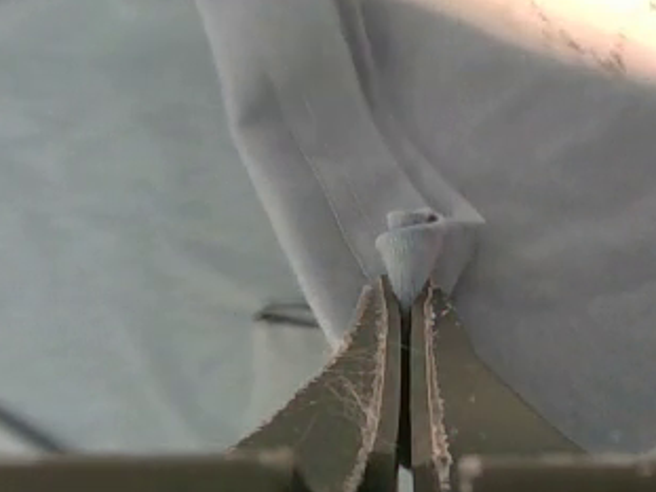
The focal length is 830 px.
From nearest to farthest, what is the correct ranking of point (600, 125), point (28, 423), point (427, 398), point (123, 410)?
point (427, 398) → point (600, 125) → point (123, 410) → point (28, 423)

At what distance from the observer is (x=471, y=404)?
9.2 cm

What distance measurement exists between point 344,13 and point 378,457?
0.180m

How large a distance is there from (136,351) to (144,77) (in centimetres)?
10.6

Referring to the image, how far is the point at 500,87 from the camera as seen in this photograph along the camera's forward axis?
0.778ft

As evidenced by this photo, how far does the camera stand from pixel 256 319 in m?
0.301

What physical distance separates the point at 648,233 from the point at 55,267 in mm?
237

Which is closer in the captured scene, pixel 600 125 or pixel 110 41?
pixel 600 125

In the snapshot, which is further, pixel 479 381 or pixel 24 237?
pixel 24 237

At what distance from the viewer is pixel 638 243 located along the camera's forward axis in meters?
0.225

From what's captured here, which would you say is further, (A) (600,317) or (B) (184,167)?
(B) (184,167)

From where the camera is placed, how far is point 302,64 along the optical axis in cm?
23.0

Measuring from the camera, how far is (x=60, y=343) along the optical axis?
35.6 cm

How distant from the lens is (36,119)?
13.55 inches

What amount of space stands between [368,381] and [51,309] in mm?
281

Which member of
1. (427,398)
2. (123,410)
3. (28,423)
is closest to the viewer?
(427,398)

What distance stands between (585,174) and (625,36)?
0.041 metres

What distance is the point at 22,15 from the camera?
34.0 centimetres

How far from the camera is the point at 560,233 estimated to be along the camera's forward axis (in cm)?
23.3

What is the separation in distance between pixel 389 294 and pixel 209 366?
18.7 centimetres

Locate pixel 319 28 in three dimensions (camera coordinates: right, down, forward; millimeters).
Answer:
(-2, -61, 230)

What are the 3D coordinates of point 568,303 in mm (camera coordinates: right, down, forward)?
(69, 16, 233)

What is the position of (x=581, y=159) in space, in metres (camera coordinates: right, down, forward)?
(0.072, -0.025, 0.229)
